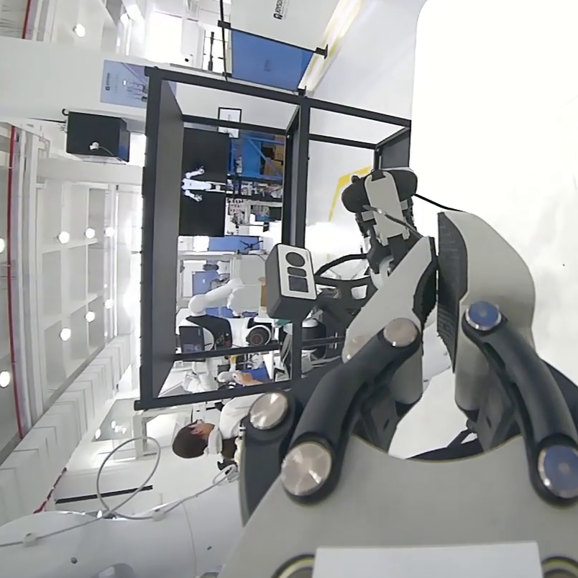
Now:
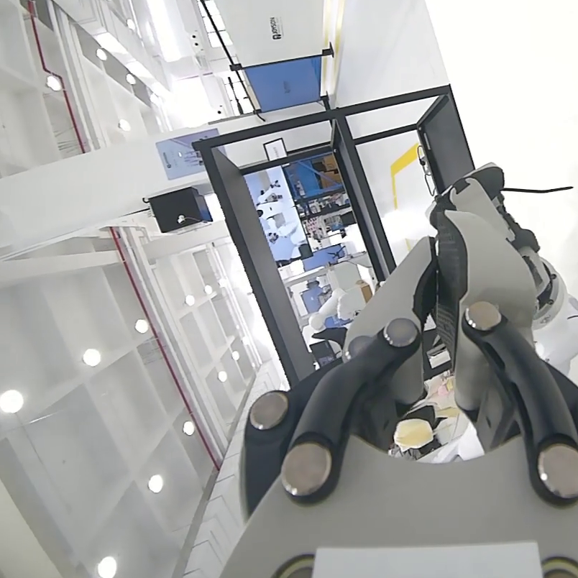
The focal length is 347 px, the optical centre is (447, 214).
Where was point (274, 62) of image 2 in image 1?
[265, 37]
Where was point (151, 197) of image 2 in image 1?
[72, 111]
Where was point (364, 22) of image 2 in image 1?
[365, 38]
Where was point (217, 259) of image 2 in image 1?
[114, 204]
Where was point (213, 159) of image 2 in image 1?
[159, 95]
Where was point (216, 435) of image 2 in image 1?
[33, 398]
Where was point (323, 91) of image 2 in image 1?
[302, 85]
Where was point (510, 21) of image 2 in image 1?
[474, 80]
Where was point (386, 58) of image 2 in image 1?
[372, 77]
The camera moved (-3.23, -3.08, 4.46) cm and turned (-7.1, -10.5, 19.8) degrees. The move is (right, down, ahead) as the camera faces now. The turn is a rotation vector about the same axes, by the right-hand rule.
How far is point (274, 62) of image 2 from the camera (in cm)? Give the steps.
In image 1: (265, 37)
Lens distortion: too large to triangulate
Estimated depth ≈ 403.4 cm
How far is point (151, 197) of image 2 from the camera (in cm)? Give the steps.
In image 1: (72, 111)
Lens distortion: too large to triangulate
Estimated depth ≈ 311.7 cm
